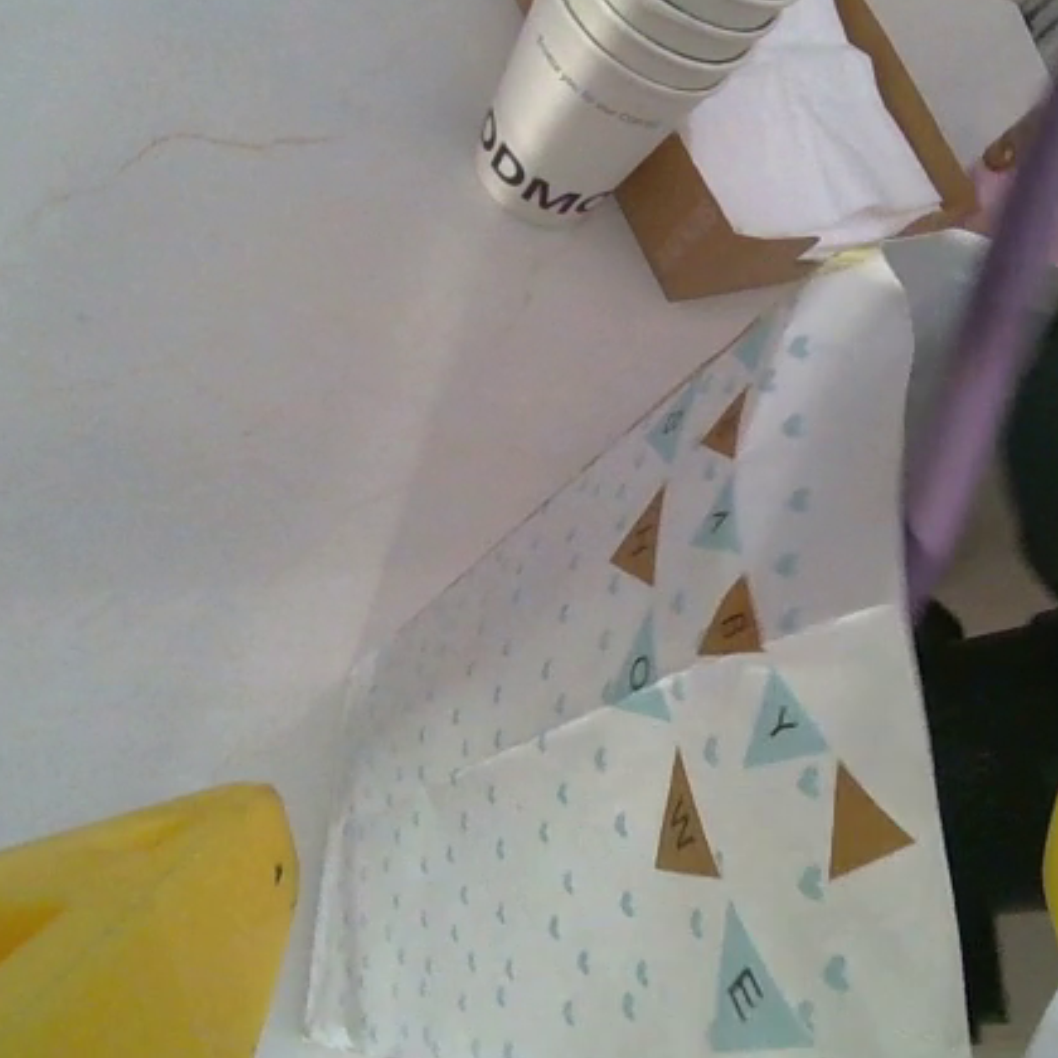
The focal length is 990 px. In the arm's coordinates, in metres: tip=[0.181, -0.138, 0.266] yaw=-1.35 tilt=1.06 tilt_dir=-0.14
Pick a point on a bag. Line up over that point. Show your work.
Bag: at (633, 835)
Spot straight below the gripper: (212, 949)
Gap right in the image ~ 0.023 m
Gap up in the image ~ 0.008 m
Image right, in the arm's axes = (cos(yaw), sin(yaw)) = (cos(-1.35), sin(-1.35)) = (0.219, -0.976)
Image up, in the arm's axes = (-sin(yaw), cos(yaw)) = (0.976, 0.219)
Move = gap right * image right + gap up * image up = 0.023 * (0.219, -0.976) + 0.008 * (0.976, 0.219) = (0.013, -0.021) m
New position = tip + move = (0.181, -0.138) + (0.013, -0.021) = (0.194, -0.159) m
Length of the move = sqrt(0.013**2 + (-0.021)**2) = 0.025 m
Already lined up (within 0.02 m)? 0.025 >= 0.02, so no
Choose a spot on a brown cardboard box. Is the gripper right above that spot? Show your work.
Brown cardboard box: at (693, 250)
Spot straight below the gripper: (212, 949)
Gap right in the image ~ 0.152 m
Gap up in the image ~ 0.301 m
Image right, in the arm's axes = (cos(yaw), sin(yaw)) = (cos(-1.35), sin(-1.35)) = (0.219, -0.976)
Image up, in the arm's axes = (-sin(yaw), cos(yaw)) = (0.976, 0.219)
Move = gap right * image right + gap up * image up = 0.152 * (0.219, -0.976) + 0.301 * (0.976, 0.219) = (0.327, -0.082) m
New position = tip + move = (0.181, -0.138) + (0.327, -0.082) = (0.508, -0.220) m
Length of the move = sqrt(0.327**2 + (-0.082)**2) = 0.337 m
Lined up (within 0.02 m)? 0.337 >= 0.02, so no
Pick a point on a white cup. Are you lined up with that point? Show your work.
White cup: at (570, 122)
Spot straight below the gripper: (212, 949)
Gap right in the image ~ 0.067 m
Gap up in the image ~ 0.304 m
Image right, in the arm's axes = (cos(yaw), sin(yaw)) = (cos(-1.35), sin(-1.35)) = (0.219, -0.976)
Image up, in the arm's axes = (-sin(yaw), cos(yaw)) = (0.976, 0.219)
Move = gap right * image right + gap up * image up = 0.067 * (0.219, -0.976) + 0.304 * (0.976, 0.219) = (0.311, 0.001) m
New position = tip + move = (0.181, -0.138) + (0.311, 0.001) = (0.492, -0.137) m
Length of the move = sqrt(0.311**2 + 0.001**2) = 0.311 m
Lined up (within 0.02 m)? 0.311 >= 0.02, so no
